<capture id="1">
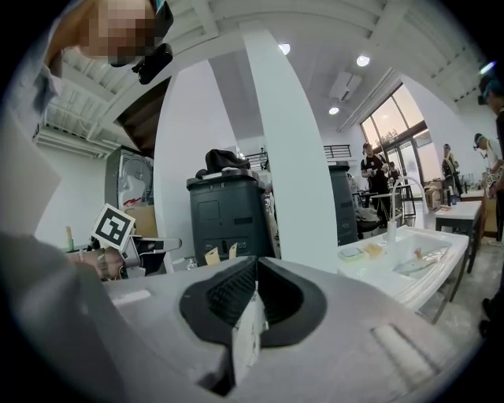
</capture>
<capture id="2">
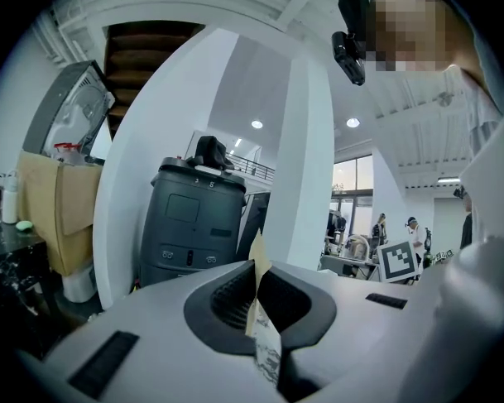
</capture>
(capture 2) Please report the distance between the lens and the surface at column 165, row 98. ~54 cm.
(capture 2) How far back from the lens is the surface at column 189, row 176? ~60 cm.
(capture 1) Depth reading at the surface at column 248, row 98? ~400 cm.
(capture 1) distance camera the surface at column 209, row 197 ~77 cm.
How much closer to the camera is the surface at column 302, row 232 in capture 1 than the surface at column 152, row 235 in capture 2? 15 cm.
